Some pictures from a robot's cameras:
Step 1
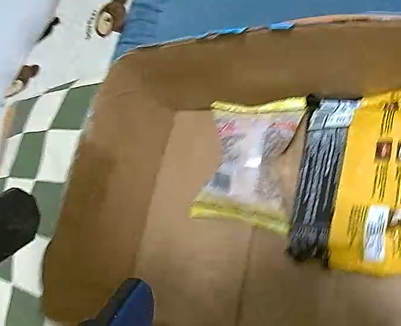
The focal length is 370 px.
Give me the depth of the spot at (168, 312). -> Maybe 12.4 in.
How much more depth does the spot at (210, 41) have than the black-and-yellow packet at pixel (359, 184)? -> I'd say 1.7 in.
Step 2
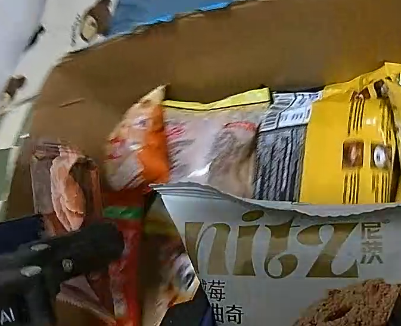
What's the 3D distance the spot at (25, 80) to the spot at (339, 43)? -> My estimate is 42.2 in.
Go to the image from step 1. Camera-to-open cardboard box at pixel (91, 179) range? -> It's 12.5 in away.
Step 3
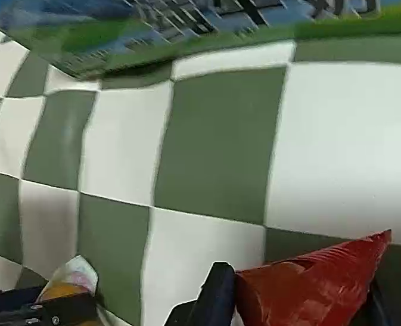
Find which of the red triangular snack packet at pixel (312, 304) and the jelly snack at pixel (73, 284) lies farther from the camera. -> The farther one is the jelly snack.
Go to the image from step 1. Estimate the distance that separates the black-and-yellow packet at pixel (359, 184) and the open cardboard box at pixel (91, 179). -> Best guess: 8.8 in.
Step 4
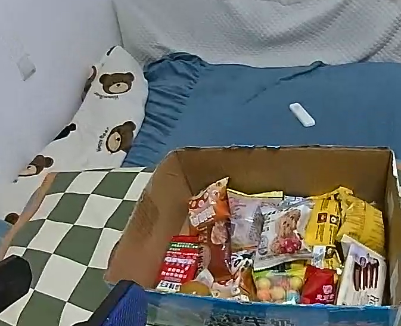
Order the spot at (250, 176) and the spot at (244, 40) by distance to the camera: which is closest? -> The spot at (250, 176), I think.
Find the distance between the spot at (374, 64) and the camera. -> Somewhere near 59.9 in.
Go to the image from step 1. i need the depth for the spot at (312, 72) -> It's 11.5 in away.
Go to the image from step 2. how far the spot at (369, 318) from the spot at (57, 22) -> Estimated: 49.3 in.
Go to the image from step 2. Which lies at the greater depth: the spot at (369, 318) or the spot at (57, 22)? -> I think the spot at (57, 22).
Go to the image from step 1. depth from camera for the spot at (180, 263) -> 13.0 in from the camera.
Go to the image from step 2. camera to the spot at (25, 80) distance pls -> The spot at (25, 80) sits about 41.2 in away.
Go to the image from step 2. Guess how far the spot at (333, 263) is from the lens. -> It's 3.2 in away.
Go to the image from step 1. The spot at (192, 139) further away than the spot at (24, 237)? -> Yep.
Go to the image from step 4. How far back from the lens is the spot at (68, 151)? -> Maybe 53.0 in.
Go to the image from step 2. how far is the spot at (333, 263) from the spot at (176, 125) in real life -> About 8.0 in.
